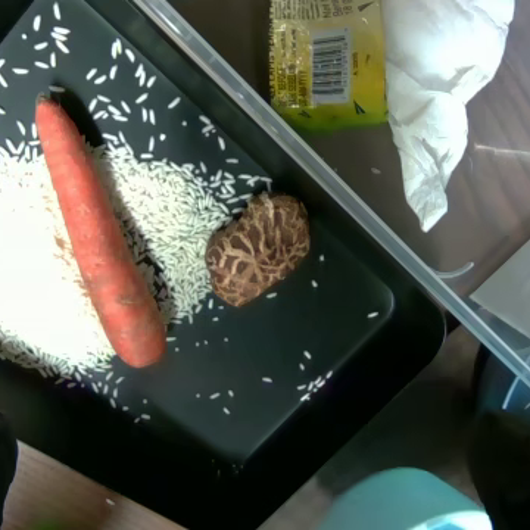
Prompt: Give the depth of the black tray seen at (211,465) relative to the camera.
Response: 30.8 cm

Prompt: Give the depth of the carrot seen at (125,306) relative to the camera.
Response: 22.9 cm

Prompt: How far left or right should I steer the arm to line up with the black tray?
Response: left: 1.9 cm

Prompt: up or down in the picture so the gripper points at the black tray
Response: down

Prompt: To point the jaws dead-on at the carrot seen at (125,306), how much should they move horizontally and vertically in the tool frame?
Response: left: 5.5 cm and down: 4.7 cm

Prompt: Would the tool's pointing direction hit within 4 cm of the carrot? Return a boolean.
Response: false

